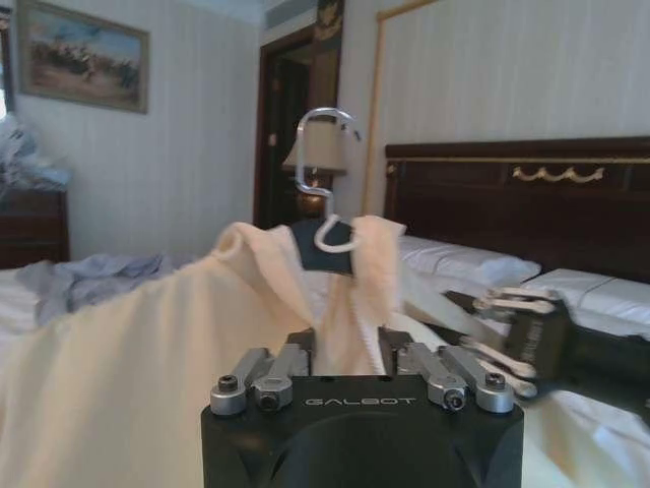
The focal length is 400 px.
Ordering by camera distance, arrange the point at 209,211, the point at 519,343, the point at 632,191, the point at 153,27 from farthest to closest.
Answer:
the point at 209,211
the point at 153,27
the point at 632,191
the point at 519,343

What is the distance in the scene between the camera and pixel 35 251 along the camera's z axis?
2.447 meters

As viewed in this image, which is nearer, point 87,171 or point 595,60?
point 595,60

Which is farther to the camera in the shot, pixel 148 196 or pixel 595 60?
pixel 148 196

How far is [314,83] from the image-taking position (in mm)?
2953

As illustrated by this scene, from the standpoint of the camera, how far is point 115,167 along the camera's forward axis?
306.3 centimetres

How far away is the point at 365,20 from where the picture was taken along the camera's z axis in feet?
8.370

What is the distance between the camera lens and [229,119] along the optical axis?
11.640 feet

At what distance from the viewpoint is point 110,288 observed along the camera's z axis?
2.960 ft

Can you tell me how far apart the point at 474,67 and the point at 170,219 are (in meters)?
2.588

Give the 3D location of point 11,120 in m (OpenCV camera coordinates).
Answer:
(-1.887, -0.773, 2.376)

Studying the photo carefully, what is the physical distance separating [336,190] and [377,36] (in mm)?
1012

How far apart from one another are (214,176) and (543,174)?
2.697 m

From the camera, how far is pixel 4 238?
2343 mm

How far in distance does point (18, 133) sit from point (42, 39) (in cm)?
79.3

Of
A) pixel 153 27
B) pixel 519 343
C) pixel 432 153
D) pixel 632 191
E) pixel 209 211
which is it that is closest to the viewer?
pixel 519 343

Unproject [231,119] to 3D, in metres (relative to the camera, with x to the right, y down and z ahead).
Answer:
(-0.854, -1.160, 3.561)

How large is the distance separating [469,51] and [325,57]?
117.8cm

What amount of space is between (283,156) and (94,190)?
1.605m

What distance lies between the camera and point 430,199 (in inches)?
85.79

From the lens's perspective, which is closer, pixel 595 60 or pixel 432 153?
pixel 595 60

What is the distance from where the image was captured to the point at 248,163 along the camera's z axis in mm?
3739

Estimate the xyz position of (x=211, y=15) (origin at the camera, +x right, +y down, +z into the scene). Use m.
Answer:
(-0.956, -1.942, 3.298)
